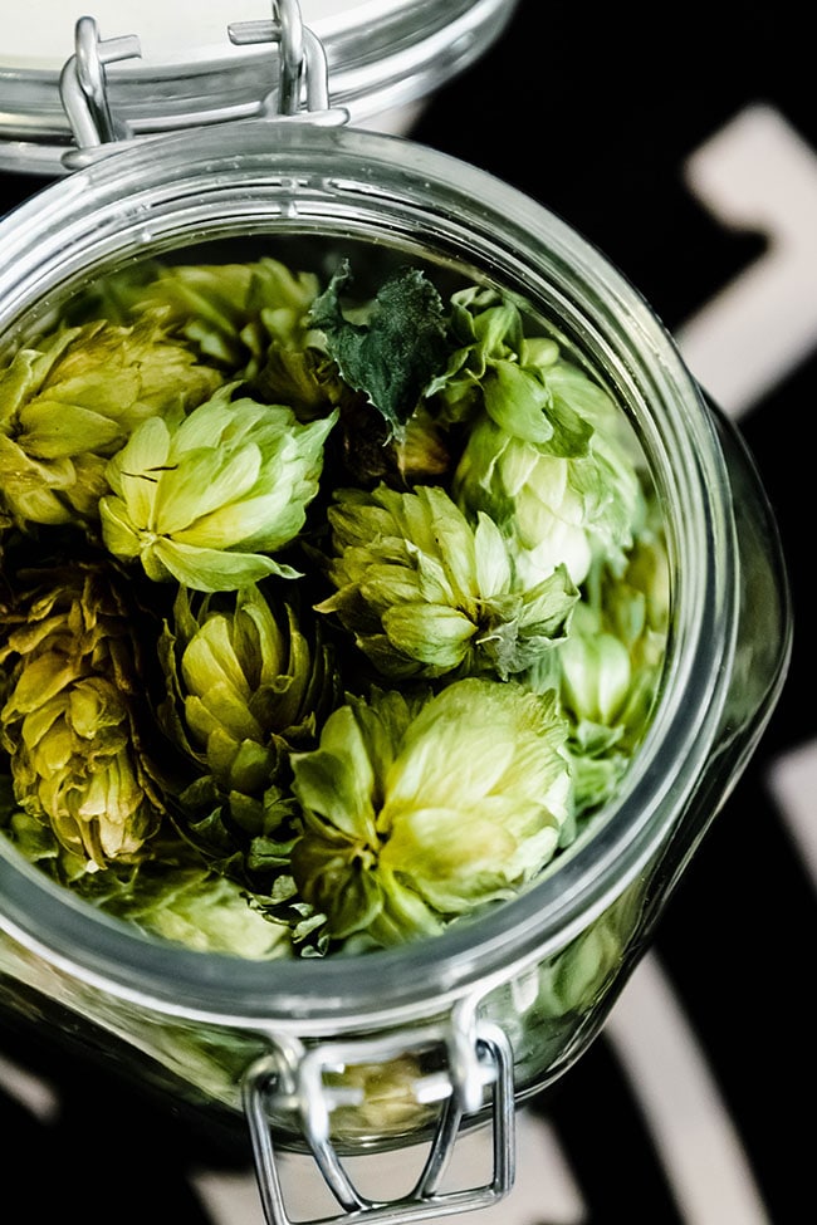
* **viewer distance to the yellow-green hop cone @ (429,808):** 0.217 m.
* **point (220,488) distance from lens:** 0.228 m.
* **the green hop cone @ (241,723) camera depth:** 0.224 m.
